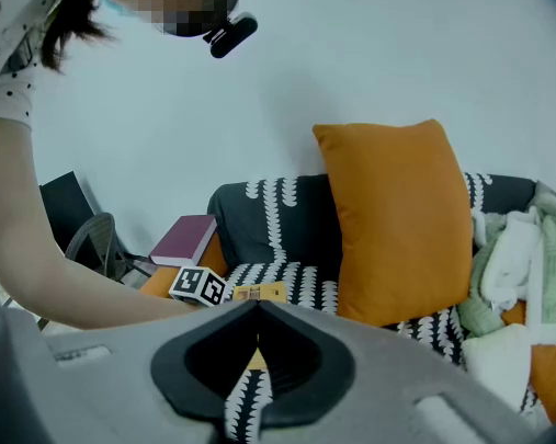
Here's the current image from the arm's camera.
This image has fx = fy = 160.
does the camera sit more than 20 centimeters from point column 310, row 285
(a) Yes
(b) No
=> a
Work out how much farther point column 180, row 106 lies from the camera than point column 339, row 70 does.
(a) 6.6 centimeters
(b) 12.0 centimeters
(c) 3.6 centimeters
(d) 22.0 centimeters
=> b
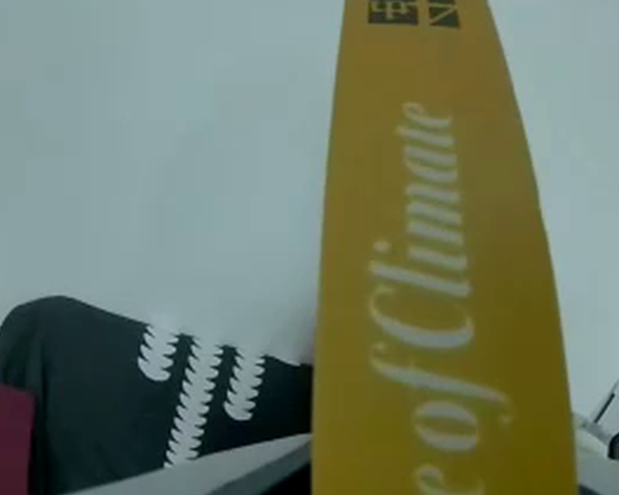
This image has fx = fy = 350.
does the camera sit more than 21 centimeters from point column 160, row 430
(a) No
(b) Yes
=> b
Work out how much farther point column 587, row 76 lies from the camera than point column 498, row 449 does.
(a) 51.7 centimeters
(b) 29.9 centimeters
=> a
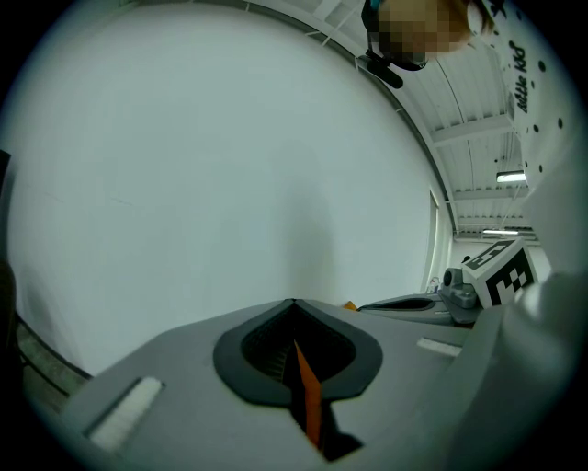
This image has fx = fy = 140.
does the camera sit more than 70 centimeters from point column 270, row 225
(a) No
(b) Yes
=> a
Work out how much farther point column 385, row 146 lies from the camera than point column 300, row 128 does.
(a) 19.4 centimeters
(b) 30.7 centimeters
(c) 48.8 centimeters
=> b
